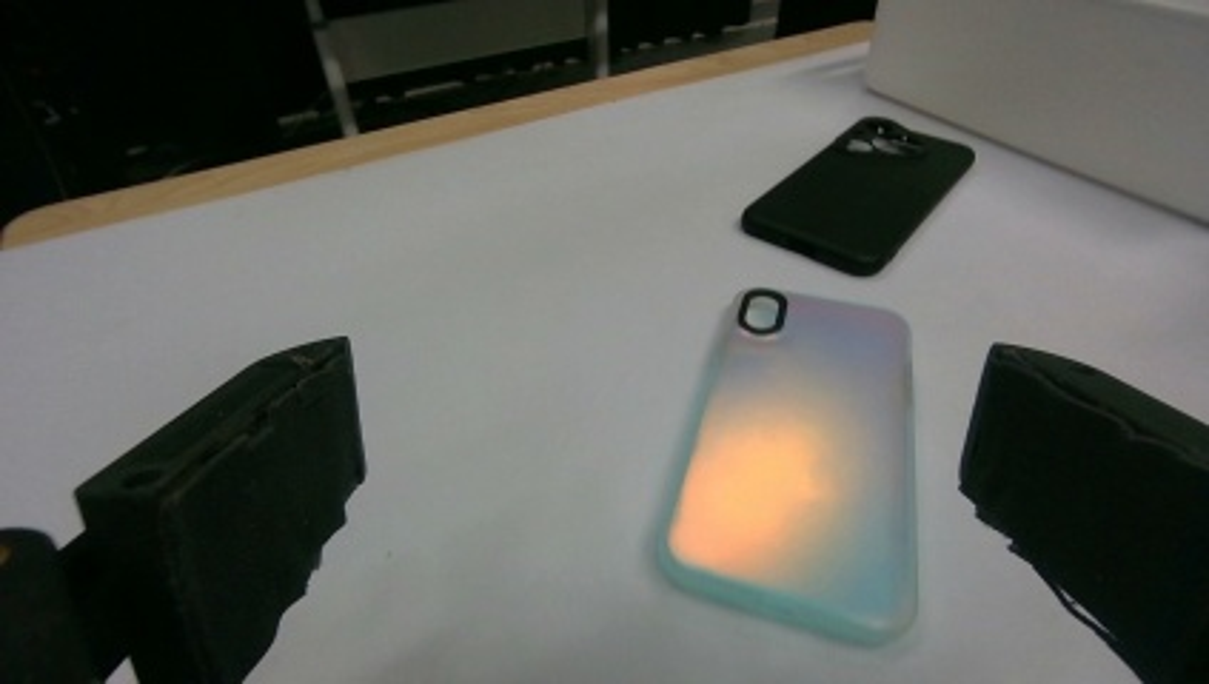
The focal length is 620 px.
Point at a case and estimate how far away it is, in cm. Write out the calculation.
Position in the image: (791, 471)
Endpoints: (692, 429), (915, 488)
Span in pixels = √((915 − 692)² + (488 − 429)²) = 231 px
True span ≈ 7.8 cm
Depth = focal length × true span ÷ span in pixels = 620 × 7.8 ÷ 231 = 20.9 cm
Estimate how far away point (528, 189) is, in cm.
36.8
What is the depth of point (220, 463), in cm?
6.1
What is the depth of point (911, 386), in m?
0.245
